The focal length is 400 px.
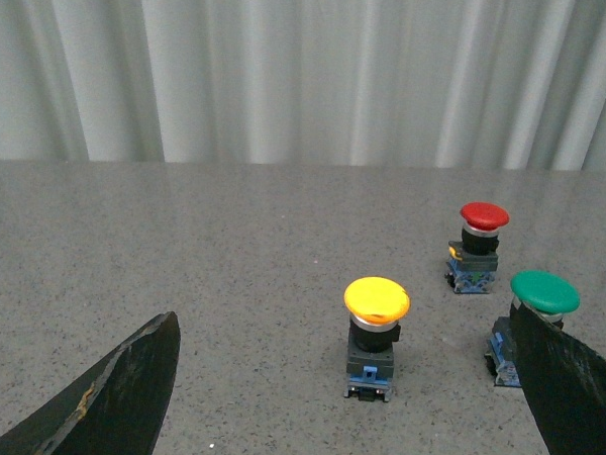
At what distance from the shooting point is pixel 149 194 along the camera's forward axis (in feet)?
1.827

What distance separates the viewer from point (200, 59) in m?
0.616

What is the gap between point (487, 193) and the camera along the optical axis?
1.874ft

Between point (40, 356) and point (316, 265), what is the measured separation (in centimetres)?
24.2

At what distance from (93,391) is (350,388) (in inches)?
8.45

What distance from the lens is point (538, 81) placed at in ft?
1.975

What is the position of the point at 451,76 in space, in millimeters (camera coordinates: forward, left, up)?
(605, -223, 226)

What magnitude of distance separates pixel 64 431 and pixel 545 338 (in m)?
0.093

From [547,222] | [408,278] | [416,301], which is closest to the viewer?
[416,301]

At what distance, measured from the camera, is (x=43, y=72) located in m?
0.649

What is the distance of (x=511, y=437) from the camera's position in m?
0.241

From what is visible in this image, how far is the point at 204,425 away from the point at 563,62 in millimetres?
683

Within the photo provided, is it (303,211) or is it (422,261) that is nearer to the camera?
(422,261)

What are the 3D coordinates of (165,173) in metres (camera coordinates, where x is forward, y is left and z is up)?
(0.630, 0.215, 0.084)

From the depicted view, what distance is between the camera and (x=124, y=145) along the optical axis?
68.0 cm

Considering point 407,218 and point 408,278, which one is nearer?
point 408,278

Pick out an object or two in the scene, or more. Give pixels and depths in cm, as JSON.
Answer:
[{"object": "yellow button", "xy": [375, 333], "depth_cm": 23.7}, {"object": "green button", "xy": [545, 291], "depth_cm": 24.6}]

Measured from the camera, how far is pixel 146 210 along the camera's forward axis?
0.511 metres
